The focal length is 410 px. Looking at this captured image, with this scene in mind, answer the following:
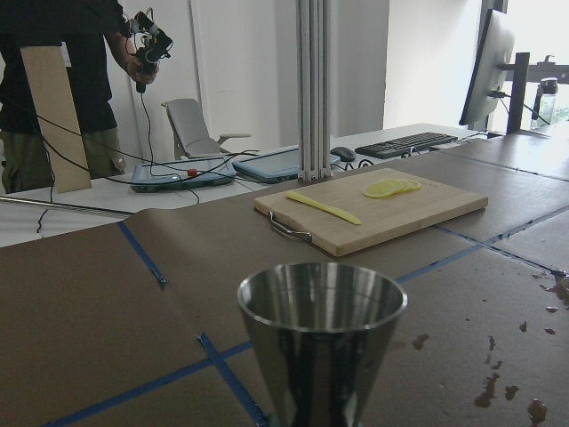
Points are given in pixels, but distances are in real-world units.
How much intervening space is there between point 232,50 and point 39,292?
2.454m

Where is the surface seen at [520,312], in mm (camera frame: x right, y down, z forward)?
(245, 101, 428)

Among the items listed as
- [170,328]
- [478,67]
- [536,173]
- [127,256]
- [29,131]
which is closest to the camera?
[170,328]

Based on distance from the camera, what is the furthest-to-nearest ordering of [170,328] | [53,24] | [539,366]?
[53,24] → [170,328] → [539,366]

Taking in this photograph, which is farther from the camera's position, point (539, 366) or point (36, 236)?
point (36, 236)

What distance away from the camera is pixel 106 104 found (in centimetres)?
156.3

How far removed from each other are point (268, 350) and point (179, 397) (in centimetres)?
18.7

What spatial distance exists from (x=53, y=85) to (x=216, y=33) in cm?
168.7

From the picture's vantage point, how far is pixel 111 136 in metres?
1.591

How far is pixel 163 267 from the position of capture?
1.776ft

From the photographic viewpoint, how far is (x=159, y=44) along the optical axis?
4.057 ft

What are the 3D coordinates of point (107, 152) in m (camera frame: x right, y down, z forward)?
(-0.676, -0.241, 1.574)

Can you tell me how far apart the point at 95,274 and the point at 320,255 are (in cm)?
29.2

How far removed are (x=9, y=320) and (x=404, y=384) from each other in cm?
40.7

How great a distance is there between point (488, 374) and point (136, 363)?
30.9 centimetres

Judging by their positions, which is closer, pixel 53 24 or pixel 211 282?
pixel 211 282

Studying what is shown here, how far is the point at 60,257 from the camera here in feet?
1.892

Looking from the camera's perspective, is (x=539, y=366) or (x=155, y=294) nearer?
(x=539, y=366)

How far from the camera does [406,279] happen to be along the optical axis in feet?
1.625

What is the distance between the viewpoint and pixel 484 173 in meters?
0.889

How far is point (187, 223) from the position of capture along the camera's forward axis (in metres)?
0.676

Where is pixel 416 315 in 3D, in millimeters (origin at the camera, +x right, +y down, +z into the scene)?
(137, 104, 430)

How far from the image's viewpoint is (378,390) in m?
0.339
